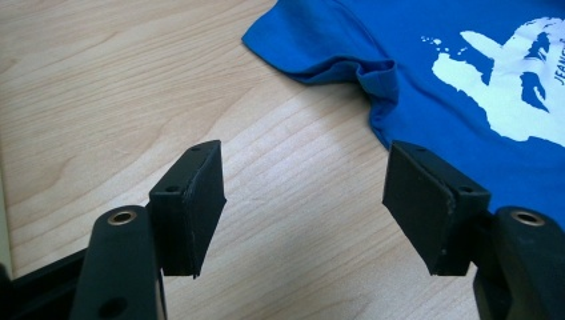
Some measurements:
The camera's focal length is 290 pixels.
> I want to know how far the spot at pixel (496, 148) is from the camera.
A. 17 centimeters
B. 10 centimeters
A.
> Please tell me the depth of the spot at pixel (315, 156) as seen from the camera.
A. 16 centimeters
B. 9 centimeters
A.
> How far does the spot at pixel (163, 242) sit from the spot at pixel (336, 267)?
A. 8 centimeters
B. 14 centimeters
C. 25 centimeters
A.
